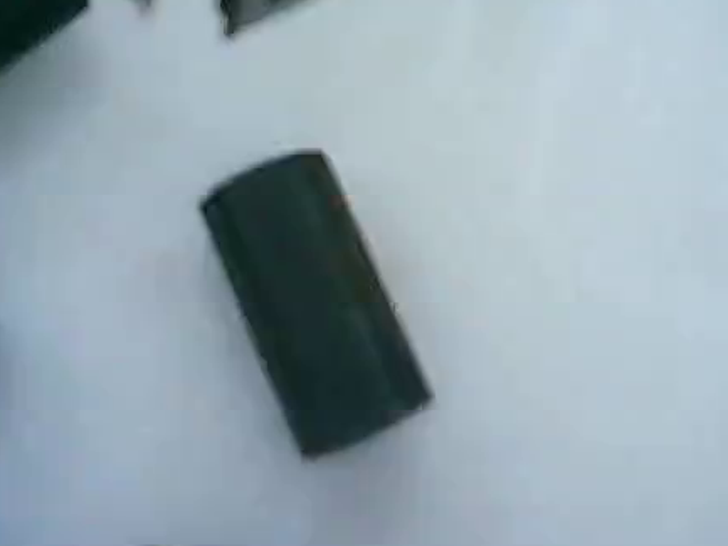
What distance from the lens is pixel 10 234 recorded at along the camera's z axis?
0.262m

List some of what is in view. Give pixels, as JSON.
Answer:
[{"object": "loose sleeves", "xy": [316, 301]}]

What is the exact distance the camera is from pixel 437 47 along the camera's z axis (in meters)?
0.231

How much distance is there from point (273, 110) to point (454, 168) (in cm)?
6.0

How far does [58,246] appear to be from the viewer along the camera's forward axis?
0.854 ft

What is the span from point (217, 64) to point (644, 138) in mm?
135

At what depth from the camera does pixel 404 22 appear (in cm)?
23.0

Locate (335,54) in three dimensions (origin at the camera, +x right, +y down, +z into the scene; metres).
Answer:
(-0.009, -0.068, 0.235)

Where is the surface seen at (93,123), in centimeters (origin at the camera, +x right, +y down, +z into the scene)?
(-8.6, -4.8, 24.9)

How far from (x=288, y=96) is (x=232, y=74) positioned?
1.8 centimetres

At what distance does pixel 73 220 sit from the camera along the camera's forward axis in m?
0.258

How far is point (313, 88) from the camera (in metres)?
0.238

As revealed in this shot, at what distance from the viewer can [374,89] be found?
0.236m

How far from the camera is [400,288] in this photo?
0.251m
